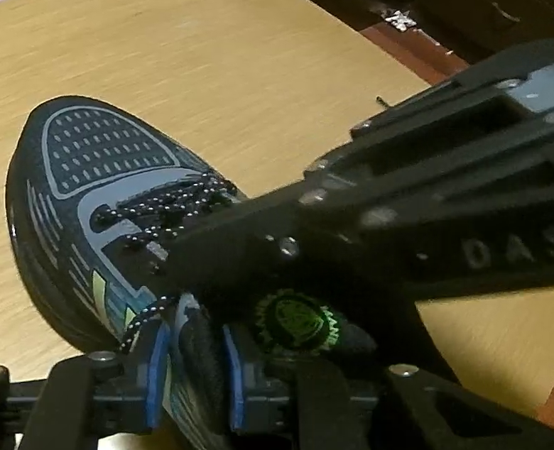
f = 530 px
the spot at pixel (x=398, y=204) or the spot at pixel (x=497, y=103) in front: the spot at pixel (x=398, y=204)
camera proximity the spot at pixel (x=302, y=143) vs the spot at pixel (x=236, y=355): the spot at pixel (x=236, y=355)
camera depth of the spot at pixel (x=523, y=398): 11.0 inches
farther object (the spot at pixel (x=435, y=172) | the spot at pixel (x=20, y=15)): the spot at pixel (x=20, y=15)
